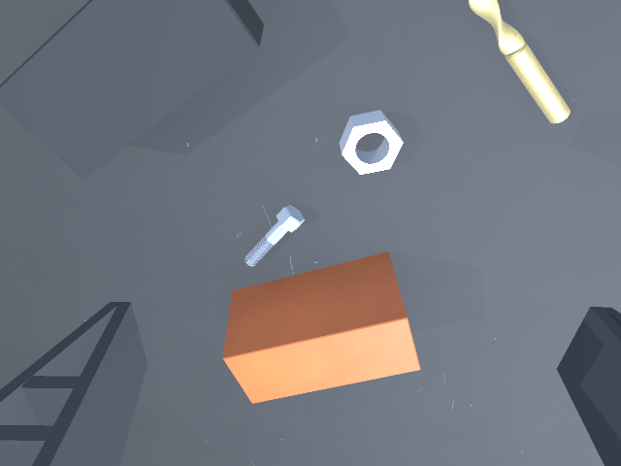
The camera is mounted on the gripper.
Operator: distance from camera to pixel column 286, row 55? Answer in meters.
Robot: From the viewpoint of this photo, pixel column 286, row 55 is 0.204 meters away.
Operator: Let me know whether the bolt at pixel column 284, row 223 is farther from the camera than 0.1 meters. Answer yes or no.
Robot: yes
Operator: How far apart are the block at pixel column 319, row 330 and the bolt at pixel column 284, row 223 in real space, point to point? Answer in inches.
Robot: The Euclidean distance from the block at pixel column 319, row 330 to the bolt at pixel column 284, row 223 measures 2.4 inches.
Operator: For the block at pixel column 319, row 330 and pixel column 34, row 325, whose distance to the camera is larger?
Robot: From the camera's viewpoint, the farther of the block at pixel column 319, row 330 and pixel column 34, row 325 is pixel column 34, row 325.
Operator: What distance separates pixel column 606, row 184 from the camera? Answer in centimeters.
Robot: Pixel column 606, row 184 sits 25.3 centimeters from the camera.
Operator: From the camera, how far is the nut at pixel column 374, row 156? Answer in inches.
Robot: The depth of the nut at pixel column 374, row 156 is 9.0 inches.
